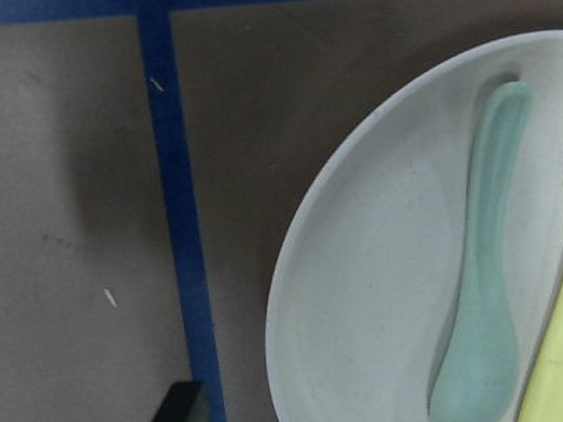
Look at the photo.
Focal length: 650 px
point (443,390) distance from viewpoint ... 25 centimetres
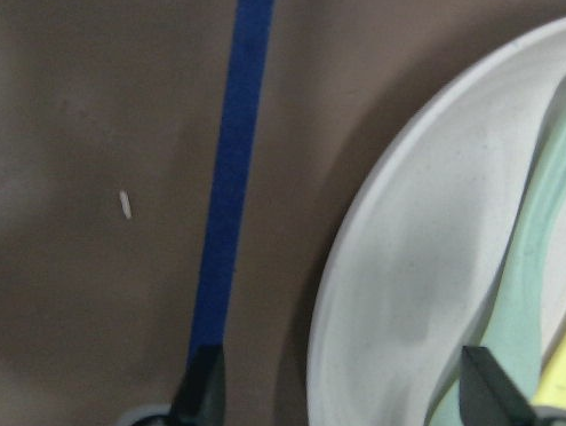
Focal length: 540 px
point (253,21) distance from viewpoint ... 15 centimetres
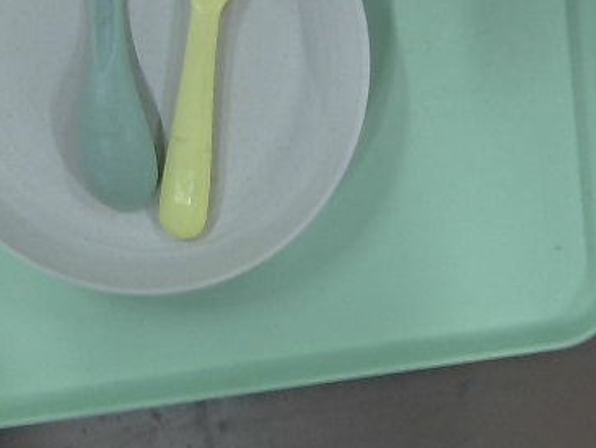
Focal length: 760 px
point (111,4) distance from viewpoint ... 32 centimetres
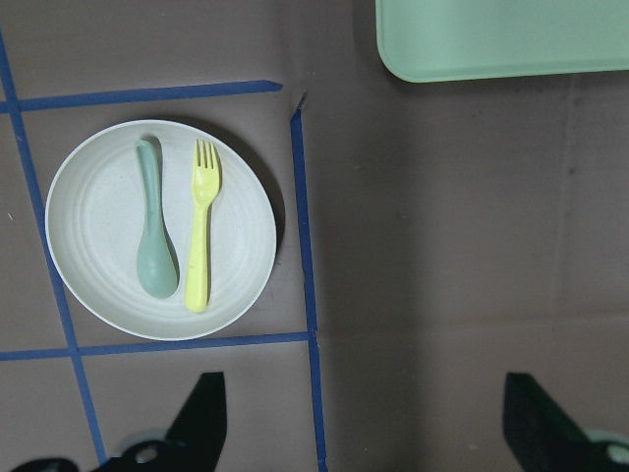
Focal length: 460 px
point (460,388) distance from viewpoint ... 48 centimetres
